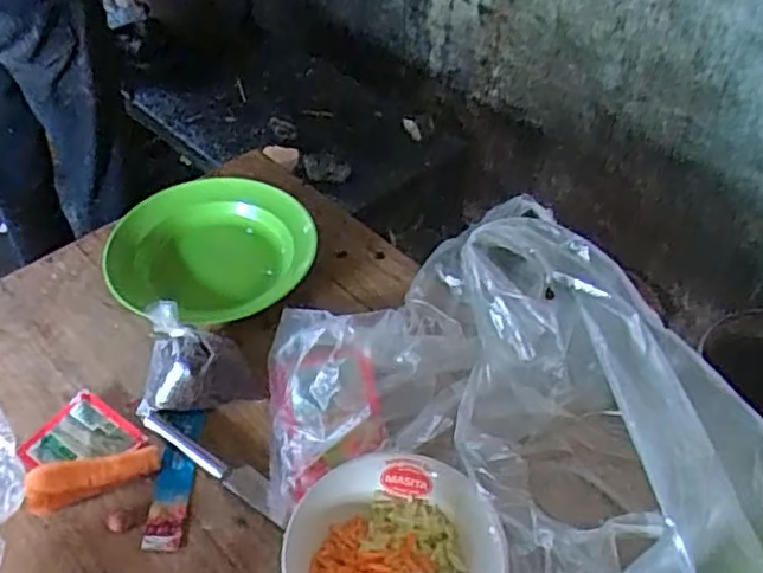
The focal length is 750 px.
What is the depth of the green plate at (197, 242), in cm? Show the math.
Opposite edges: (102, 251), (317, 251)
Physical size ≈ 22.6 cm
Size in pixels = 317 - 102 = 215 px
Distance from the camera = focal length * physical size / size in pixels = 750 * 22.6 / 215 = 78.8 cm
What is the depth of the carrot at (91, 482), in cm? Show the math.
Opposite edges: (24, 497), (158, 447)
Physical size ≈ 11.6 cm
Size in pixels = sqrt((158 - 24)^2 + (497 - 447)^2) = 143 px
Distance from the camera = focal length * physical size / size in pixels = 750 * 11.6 / 143 = 60.8 cm
